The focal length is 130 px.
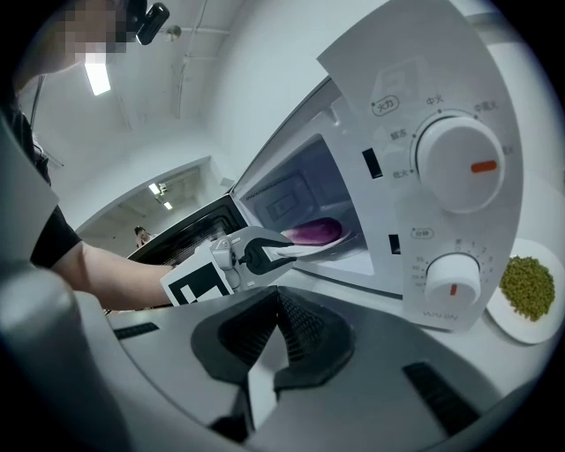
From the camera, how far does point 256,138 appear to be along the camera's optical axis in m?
1.48

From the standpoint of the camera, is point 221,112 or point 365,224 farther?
point 221,112

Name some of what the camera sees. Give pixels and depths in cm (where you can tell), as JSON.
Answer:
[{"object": "white plate", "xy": [300, 249], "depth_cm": 23.6}, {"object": "purple eggplant", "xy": [317, 232], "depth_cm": 23.1}, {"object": "open white microwave", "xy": [441, 116]}]

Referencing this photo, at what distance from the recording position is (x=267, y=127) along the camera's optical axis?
1.27m

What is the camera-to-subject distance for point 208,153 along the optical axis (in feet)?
6.91

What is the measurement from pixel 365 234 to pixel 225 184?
8.994 ft

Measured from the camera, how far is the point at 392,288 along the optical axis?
0.13m

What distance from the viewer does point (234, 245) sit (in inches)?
7.27

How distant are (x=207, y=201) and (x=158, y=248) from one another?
4.86 m

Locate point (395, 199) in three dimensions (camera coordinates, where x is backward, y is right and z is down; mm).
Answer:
(-65, 68, -14)

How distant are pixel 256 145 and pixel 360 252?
1.75 metres

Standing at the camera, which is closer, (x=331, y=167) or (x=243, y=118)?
(x=331, y=167)

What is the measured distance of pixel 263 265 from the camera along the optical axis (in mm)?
212

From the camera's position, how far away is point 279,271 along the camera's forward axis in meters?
0.21

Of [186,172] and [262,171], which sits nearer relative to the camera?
[262,171]

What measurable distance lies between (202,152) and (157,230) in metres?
4.01

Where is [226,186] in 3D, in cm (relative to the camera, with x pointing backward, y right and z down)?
(-253.8, -108.8, -72.9)

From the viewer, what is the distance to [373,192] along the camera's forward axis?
3.94 inches
